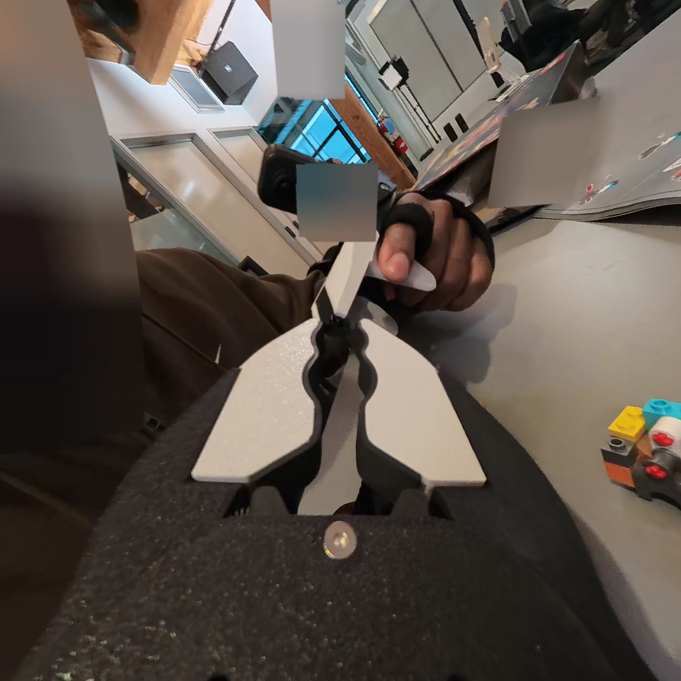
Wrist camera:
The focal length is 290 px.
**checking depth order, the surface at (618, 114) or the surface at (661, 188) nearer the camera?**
The surface at (661, 188).

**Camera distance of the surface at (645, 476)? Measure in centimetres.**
10.4 cm.

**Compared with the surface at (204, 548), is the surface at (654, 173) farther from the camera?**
Yes.

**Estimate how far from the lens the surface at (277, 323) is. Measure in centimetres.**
40.9 cm.

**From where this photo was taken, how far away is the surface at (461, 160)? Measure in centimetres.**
40.2 cm.

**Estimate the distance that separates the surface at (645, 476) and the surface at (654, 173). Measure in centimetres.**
24.1 cm.

